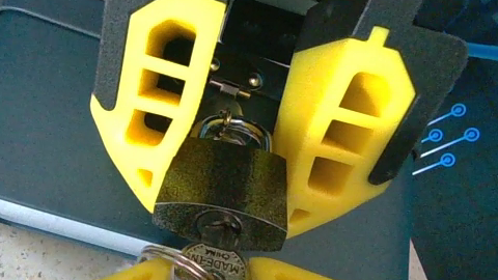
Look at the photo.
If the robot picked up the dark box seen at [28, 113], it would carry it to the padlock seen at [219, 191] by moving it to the right in the frame.
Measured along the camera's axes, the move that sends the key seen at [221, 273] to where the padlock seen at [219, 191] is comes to 0.0 cm to the left, 1.8 cm up and 0.3 cm forward.
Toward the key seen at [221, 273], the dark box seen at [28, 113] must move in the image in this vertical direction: down.
